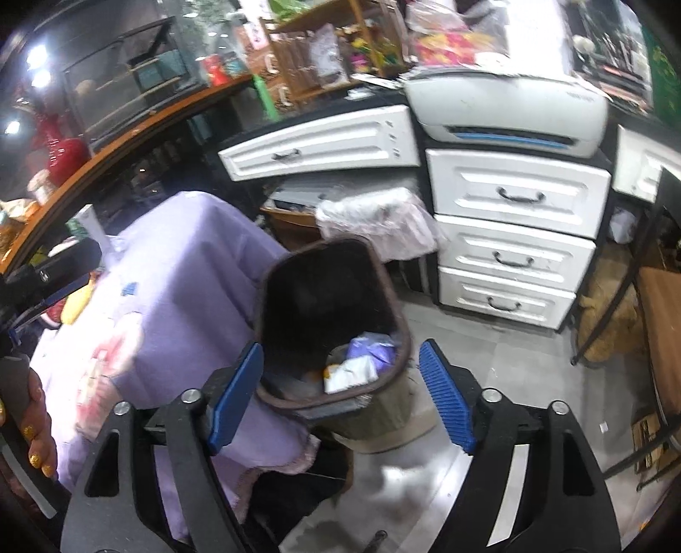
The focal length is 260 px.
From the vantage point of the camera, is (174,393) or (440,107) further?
(440,107)

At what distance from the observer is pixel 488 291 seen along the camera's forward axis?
0.681 meters

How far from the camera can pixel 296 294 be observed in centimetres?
52.5

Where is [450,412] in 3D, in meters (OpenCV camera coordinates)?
(0.037, 0.047, 0.075)

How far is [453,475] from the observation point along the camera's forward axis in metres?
0.505

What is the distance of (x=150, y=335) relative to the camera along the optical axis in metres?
0.183

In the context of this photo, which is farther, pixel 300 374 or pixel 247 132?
pixel 247 132

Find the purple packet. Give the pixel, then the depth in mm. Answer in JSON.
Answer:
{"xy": [370, 346], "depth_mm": 515}

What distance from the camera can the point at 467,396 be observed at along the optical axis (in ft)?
0.235

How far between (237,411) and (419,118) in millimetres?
567

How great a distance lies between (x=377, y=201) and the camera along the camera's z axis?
2.188ft

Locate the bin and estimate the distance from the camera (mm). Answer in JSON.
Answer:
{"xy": [272, 272], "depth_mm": 469}

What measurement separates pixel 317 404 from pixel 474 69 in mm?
556

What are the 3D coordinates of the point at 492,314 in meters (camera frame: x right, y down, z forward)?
(0.486, 0.125, 0.733)

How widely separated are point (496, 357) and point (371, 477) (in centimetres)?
52.9

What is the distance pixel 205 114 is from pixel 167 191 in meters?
0.620

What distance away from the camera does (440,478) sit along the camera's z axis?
0.513 metres

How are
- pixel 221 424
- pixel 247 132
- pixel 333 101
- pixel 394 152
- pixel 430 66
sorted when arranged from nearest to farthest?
pixel 221 424, pixel 430 66, pixel 394 152, pixel 333 101, pixel 247 132

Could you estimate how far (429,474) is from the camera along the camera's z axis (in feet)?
1.748
